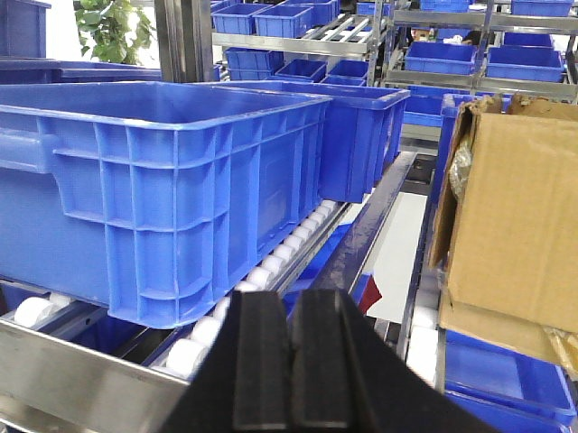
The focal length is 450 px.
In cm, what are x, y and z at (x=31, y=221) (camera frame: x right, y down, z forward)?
(-21.2, 1.7, 37.5)

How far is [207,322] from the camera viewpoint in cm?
38.5

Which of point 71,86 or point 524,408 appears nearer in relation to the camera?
point 71,86

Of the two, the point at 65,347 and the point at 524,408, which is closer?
the point at 65,347

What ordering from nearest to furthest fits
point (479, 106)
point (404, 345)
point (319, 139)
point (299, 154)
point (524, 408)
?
point (479, 106)
point (404, 345)
point (299, 154)
point (319, 139)
point (524, 408)

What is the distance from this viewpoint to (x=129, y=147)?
31.3 centimetres

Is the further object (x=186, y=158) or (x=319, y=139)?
(x=319, y=139)

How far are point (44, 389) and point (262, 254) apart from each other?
9.03 inches

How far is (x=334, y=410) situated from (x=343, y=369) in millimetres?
11

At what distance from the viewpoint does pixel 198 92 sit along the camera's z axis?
0.729 metres

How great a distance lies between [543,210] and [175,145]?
0.892 feet

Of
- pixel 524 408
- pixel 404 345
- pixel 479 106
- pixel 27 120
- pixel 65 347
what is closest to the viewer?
pixel 65 347

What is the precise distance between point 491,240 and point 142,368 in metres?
0.273

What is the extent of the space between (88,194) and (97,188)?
1.2 centimetres

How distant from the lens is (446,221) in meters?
0.397

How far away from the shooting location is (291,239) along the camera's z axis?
1.868 feet

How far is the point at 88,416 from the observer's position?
0.306 meters

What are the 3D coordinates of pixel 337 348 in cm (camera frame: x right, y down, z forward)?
(1.0, 3.0, 9.2)

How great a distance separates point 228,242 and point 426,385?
34.5 cm

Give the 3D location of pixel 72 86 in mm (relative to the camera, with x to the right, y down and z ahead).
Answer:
(-284, -152, 597)

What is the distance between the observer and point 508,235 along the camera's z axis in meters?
0.351

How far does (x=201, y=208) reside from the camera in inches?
14.02

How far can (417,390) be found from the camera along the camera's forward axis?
2.93 inches
